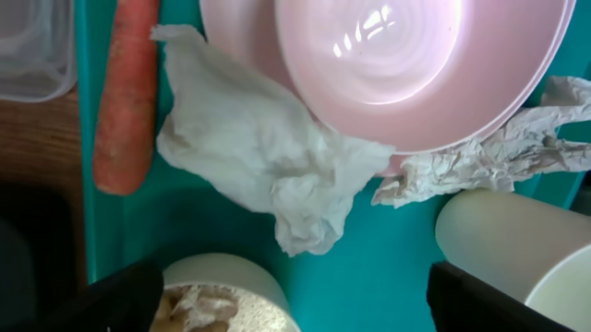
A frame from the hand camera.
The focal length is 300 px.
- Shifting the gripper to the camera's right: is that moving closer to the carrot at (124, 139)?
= no
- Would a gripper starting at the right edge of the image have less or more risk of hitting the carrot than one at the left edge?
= less
